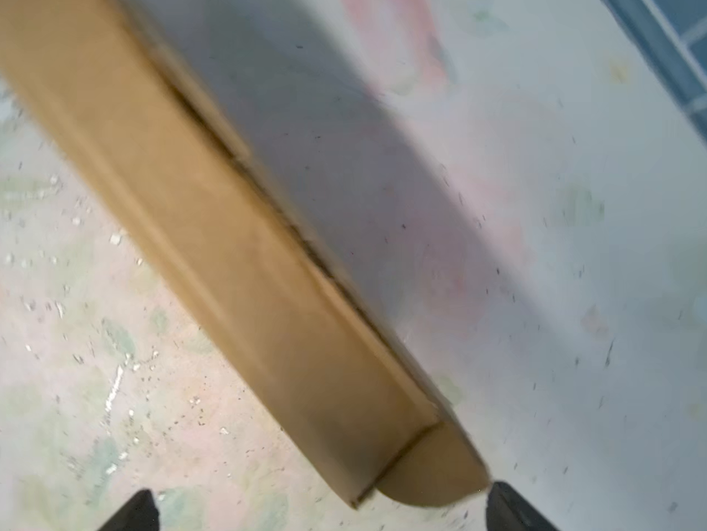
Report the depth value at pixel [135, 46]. Somewhere near 0.126 m.
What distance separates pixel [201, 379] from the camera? 0.279 m, roughly.
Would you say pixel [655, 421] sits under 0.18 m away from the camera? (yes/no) No
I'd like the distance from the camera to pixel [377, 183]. Maybe 0.337 m.
